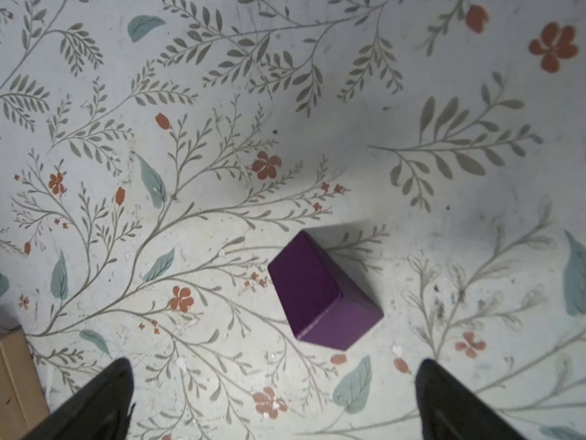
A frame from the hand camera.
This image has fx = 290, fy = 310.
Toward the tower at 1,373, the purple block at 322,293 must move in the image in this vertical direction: down.
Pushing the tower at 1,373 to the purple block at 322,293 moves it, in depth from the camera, closer
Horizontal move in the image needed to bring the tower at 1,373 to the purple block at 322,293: right.
